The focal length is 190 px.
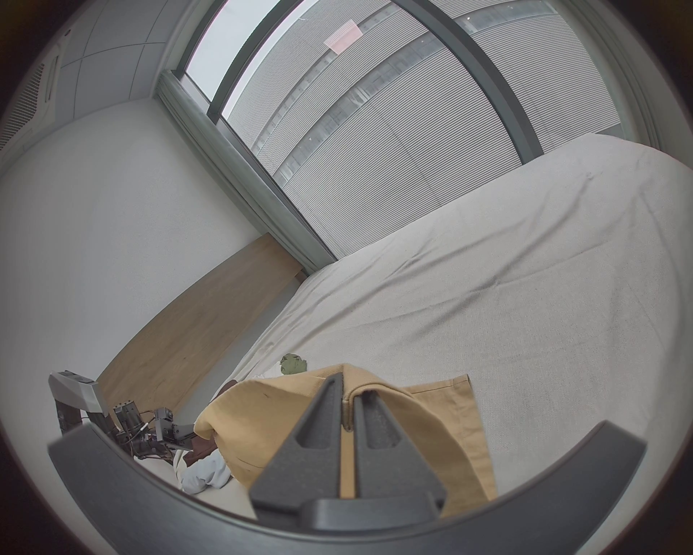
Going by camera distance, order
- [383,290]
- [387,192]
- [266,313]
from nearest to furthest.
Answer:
[383,290]
[387,192]
[266,313]

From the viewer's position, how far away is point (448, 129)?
0.688 meters

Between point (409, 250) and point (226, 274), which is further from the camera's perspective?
point (226, 274)

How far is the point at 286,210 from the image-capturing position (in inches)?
46.91

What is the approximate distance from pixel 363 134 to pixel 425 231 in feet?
2.130

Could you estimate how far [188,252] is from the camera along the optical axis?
93.7 cm

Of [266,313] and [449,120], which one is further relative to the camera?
[266,313]

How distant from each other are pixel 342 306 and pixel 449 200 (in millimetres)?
788

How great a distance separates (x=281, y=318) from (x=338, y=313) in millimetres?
539

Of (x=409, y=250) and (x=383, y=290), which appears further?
(x=409, y=250)

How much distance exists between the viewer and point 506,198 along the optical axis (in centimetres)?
45.1

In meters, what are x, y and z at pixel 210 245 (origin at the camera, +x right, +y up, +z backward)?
(-0.882, 0.213, -1.056)

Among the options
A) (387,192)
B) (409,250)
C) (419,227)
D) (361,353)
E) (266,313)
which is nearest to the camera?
(361,353)

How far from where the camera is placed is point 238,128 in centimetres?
105.9

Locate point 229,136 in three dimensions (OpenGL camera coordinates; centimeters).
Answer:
(-86.1, 105.2, -104.8)

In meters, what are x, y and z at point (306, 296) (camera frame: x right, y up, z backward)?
(-0.219, -0.098, -1.031)

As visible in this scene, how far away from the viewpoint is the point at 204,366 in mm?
754

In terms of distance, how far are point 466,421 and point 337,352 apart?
0.330m

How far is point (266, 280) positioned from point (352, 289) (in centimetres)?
74.4

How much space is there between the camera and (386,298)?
1.612 ft

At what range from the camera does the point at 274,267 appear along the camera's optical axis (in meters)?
1.274

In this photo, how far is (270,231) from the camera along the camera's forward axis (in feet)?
4.257

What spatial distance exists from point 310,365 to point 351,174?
3.275ft
